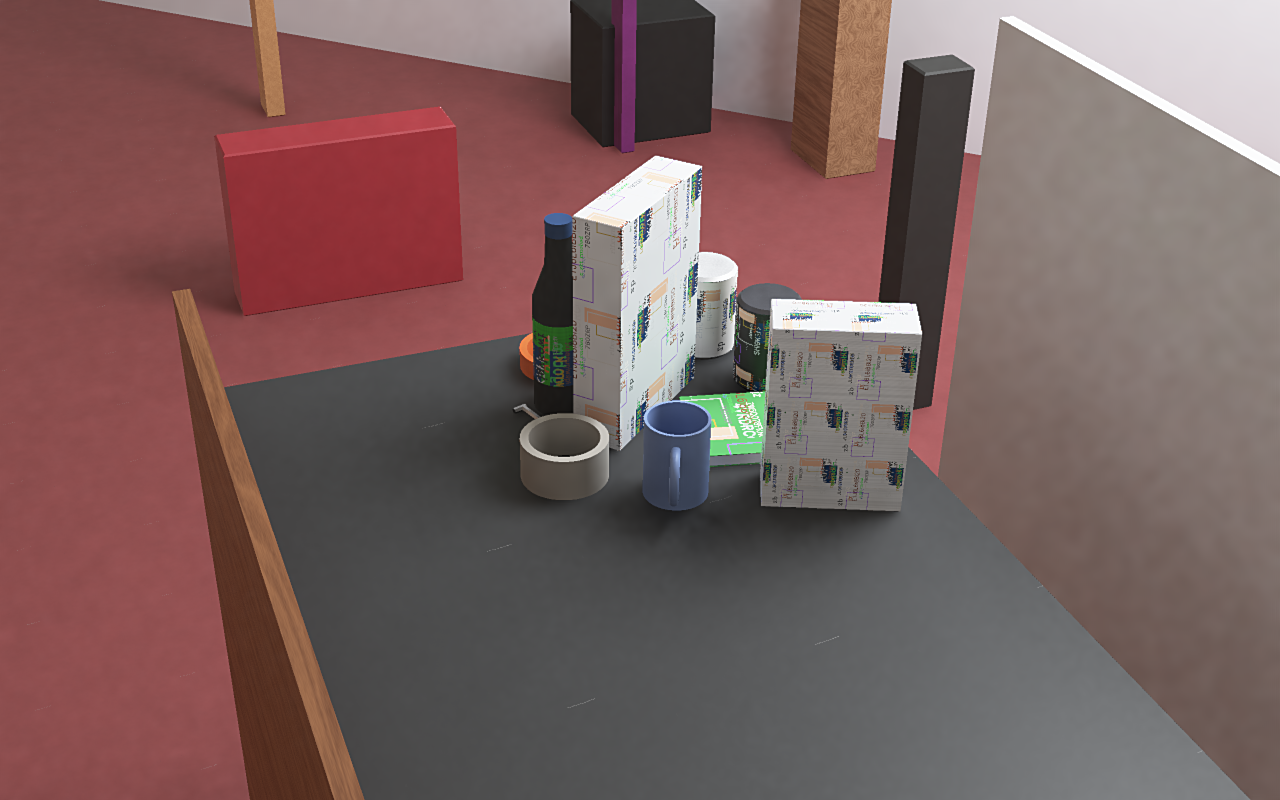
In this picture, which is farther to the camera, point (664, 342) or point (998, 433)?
point (998, 433)

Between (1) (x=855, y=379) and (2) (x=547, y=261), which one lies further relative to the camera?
(2) (x=547, y=261)

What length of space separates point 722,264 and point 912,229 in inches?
49.18

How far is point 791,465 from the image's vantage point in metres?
1.652

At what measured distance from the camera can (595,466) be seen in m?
1.679

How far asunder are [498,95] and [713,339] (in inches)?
118.78

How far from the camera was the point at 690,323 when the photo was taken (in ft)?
6.060

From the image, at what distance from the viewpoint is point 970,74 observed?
2946 millimetres

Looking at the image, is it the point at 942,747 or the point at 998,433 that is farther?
the point at 998,433

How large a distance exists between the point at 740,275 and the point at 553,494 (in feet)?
7.190

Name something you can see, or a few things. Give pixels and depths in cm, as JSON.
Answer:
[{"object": "mug", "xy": [676, 455], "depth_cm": 161.7}, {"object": "box", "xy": [636, 295], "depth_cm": 169.7}]

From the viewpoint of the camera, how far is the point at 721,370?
6.287 ft

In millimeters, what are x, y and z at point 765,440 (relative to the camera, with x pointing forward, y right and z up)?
(1638, 127, -41)

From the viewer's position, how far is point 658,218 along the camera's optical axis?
169.5 cm

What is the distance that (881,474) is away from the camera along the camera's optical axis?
5.423ft

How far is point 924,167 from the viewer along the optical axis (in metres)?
3.012

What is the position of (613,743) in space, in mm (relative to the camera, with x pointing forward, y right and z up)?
(1380, -23, -293)

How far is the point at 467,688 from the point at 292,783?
191mm
